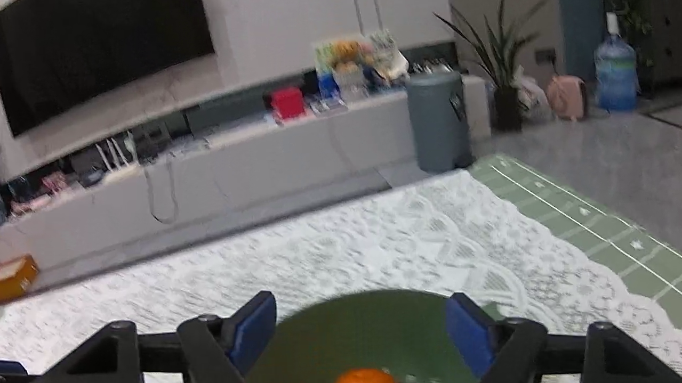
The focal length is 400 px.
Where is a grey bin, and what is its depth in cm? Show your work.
Location: (438, 123)
Opposite edges: (411, 124), (466, 116)
Size in pixels = √((466 − 411)² + (124 − 116)²) = 56 px
Physical size ≈ 23.8 cm
Distance from the camera = focal length × physical size ÷ size in pixels = 400 × 23.8 ÷ 56 = 170.0 cm
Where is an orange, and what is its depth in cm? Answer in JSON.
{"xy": [366, 382], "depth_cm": 26.5}
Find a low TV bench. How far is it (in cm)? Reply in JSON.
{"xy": [209, 171], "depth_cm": 166.4}
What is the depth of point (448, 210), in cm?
54.7
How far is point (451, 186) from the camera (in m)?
0.610
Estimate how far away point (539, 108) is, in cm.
197.3
